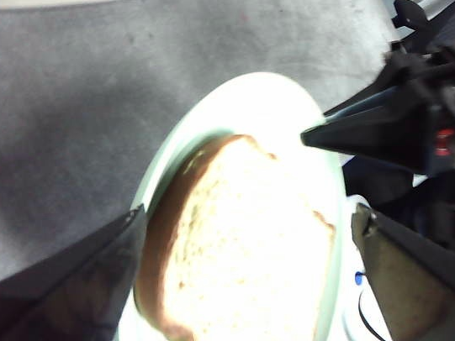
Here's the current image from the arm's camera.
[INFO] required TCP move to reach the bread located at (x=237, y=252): 5 mm to the left, 24 mm down, 12 mm forward
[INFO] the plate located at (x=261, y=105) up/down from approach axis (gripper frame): 16 mm up
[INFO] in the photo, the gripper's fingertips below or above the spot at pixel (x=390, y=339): above
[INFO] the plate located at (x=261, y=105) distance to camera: 208 mm
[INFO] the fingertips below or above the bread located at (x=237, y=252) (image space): above
